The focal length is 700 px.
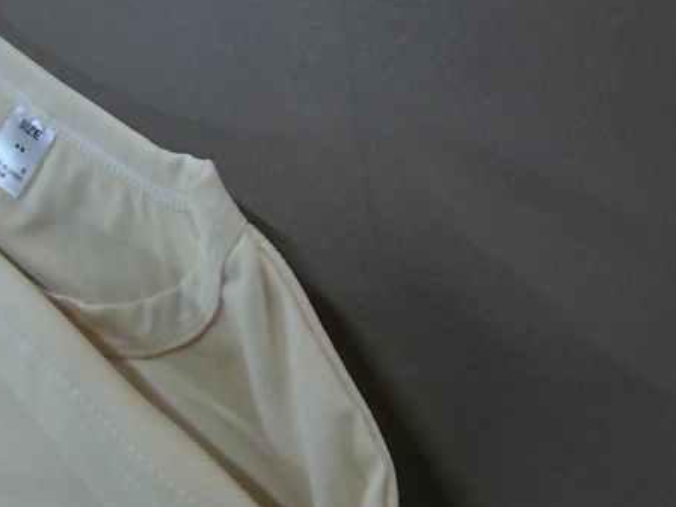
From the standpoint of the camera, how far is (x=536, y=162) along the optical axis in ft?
0.65

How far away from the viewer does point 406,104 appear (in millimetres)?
206

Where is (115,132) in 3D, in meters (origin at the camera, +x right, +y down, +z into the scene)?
(-0.074, -0.041, 0.229)

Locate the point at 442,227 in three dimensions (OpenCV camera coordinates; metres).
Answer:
(0.030, -0.008, 0.203)

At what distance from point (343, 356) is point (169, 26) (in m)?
0.12

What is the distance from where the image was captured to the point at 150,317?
0.22 meters

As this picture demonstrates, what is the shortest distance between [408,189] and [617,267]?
0.06 m

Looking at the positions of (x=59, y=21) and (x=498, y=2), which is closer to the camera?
(x=498, y=2)

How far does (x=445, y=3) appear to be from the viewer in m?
0.20

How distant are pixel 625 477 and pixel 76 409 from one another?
0.16m

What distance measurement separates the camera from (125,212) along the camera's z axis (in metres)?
0.23

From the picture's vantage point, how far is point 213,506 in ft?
0.59

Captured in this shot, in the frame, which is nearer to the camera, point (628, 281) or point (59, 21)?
point (628, 281)

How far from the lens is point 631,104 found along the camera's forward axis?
0.19 m

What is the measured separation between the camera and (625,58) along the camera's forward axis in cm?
19.3

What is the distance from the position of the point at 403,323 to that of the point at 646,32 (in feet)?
0.34

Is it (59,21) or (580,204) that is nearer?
(580,204)

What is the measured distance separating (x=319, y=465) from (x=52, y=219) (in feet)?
0.41

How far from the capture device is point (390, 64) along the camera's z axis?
20.8 cm

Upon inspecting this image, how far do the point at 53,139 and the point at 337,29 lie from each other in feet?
0.34

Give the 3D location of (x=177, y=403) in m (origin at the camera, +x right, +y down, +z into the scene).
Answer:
(-0.050, 0.047, 0.216)

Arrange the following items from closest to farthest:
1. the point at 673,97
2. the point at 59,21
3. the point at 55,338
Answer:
the point at 673,97 → the point at 55,338 → the point at 59,21

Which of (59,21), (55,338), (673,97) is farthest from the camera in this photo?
(59,21)
